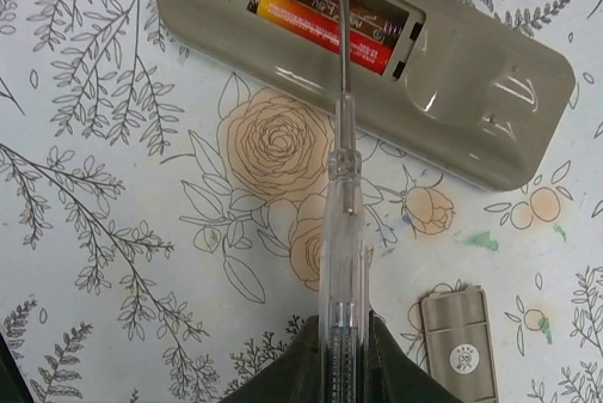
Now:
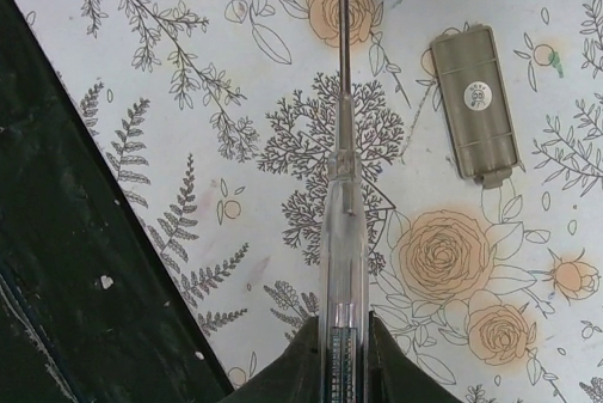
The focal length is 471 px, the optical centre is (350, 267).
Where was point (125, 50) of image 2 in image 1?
[69, 267]
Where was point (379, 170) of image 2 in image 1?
out of view
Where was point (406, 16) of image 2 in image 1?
[396, 266]
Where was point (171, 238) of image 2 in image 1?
out of view
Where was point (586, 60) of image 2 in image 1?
[575, 328]
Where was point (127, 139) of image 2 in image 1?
[58, 366]
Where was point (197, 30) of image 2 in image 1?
[159, 255]
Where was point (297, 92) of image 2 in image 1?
[268, 334]
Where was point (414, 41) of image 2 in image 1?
[403, 293]
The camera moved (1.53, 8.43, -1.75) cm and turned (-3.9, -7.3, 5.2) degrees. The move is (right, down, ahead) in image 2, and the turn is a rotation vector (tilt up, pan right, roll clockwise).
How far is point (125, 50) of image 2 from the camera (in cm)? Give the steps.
Same point in image 1: (69, 267)
Lens distortion: small
Corrected for the turn = (69, 267) rotated by (3.9, 7.3, -5.2) degrees = (144, 257)
Parallax in y = 257 - 50 = 207 px
Pixels from centre = 257 - 267 = -10 px
Depth = (focal length * move down - pixels from centre * move ahead) / parallax = (471 * 8.43 - (-10) * (-1.75)) / 207 = (3970.53 - 17.5) / 207 = 3953.03 / 207 = 19.1 cm
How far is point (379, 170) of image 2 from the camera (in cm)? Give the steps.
Same point in image 1: out of view, so can't triangulate
Estimated depth ≈ 19.2 cm
